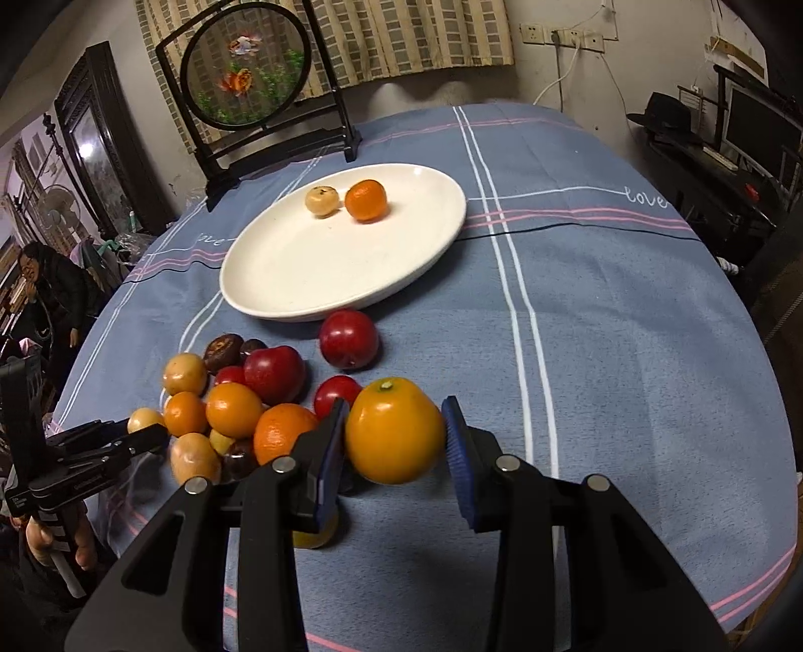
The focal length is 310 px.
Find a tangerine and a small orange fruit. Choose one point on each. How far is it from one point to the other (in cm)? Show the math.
Tangerine: pixel (232, 406), depth ≈ 15.7 cm
Small orange fruit: pixel (366, 200), depth ≈ 29.3 cm
Difference across the image ≈ 18.7 cm
Depth difference = 29.3 - 15.7 = 13.6 cm
Straight-line distance = √(difference across the image² + depth difference²) = √(18.7² + 13.6²) = 23.1 cm
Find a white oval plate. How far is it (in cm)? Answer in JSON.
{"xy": [294, 266], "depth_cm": 30.0}
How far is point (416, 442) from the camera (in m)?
0.093
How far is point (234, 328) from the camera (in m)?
0.270
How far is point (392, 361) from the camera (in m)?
0.201
